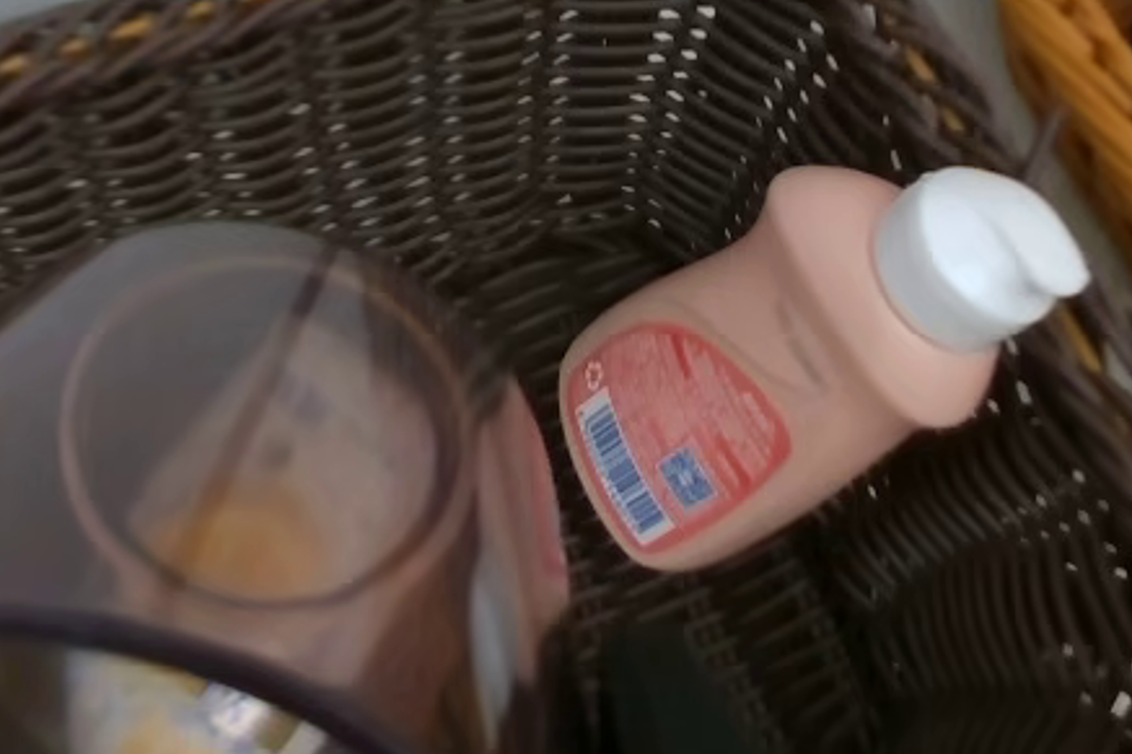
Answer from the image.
Input: Tell me how wide the pink bottle near column 752, row 382 is. Answer in a sentence.
Output: Side to side, the width of the pink bottle near column 752, row 382 is about 49 mm.
Input: Compute the depth of the dark basket near column 537, row 86 in camera coordinates. Answer in a sentence.
Output: The camera sees the dark basket near column 537, row 86 at a depth of 362 mm.
Input: Between the dark basket near column 537, row 86 and the orange label near column 682, row 436, how far is it? Answer in a sentence.
Output: The direct distance between the orange label near column 682, row 436 and the dark basket near column 537, row 86 works out to 94 mm.
Input: How far away from the viewer does the orange label near column 682, row 436 sit? Answer in a sentence.
Output: From the look of it, the orange label near column 682, row 436 is 316 mm from the camera.
